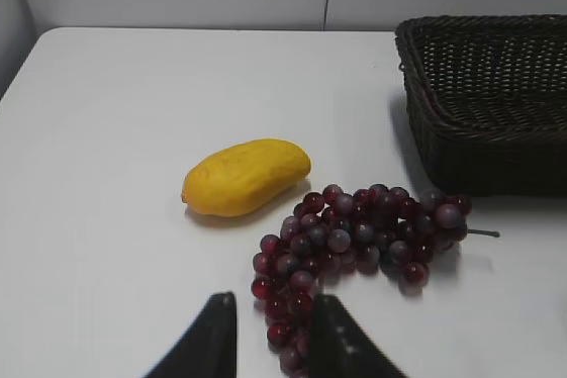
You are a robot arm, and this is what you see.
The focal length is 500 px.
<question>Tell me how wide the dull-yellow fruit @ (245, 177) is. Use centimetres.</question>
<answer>6.0 centimetres</answer>
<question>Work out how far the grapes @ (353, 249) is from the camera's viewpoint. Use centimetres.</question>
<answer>40.1 centimetres</answer>
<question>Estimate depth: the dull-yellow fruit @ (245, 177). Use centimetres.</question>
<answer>42.0 centimetres</answer>
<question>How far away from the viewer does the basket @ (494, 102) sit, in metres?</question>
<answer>0.585 metres</answer>
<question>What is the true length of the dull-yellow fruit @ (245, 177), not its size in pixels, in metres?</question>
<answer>0.116 metres</answer>
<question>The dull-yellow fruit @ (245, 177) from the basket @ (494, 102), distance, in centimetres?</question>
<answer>34.4 centimetres</answer>
